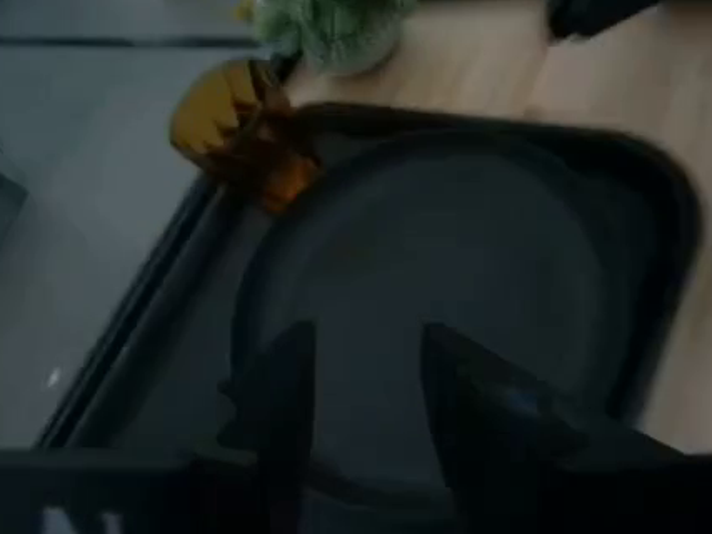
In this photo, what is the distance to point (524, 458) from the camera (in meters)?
0.067

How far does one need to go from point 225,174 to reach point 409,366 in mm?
203

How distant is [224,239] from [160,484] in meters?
0.453

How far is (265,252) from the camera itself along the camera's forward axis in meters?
0.417

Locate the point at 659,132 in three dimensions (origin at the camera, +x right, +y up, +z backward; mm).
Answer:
(194, 86, -353)

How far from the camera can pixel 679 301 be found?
0.280 meters

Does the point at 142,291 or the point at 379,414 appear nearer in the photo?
the point at 379,414

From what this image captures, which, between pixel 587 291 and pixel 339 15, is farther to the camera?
pixel 339 15

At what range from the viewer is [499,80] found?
0.428 metres

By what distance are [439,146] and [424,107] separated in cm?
7.2

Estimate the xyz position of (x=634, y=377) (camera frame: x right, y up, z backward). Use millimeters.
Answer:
(135, -54, -270)

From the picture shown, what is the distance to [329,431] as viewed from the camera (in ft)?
1.143

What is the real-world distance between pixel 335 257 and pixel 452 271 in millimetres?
92

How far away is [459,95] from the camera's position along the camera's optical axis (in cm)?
43.7

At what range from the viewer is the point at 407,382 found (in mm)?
340

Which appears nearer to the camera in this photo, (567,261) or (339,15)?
(567,261)

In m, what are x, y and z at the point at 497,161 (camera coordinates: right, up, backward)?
(0.094, 0.071, -0.364)

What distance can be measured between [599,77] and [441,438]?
37.4 centimetres

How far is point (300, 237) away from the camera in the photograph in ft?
1.382

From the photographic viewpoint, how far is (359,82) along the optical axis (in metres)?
0.494
